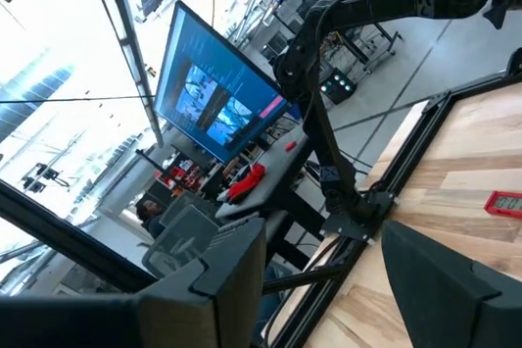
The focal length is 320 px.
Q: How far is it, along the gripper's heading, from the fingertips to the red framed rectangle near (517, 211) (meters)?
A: About 0.297 m
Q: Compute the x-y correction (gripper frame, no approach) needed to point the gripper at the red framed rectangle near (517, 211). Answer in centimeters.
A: 29.6 cm to the right / 14.1 cm down
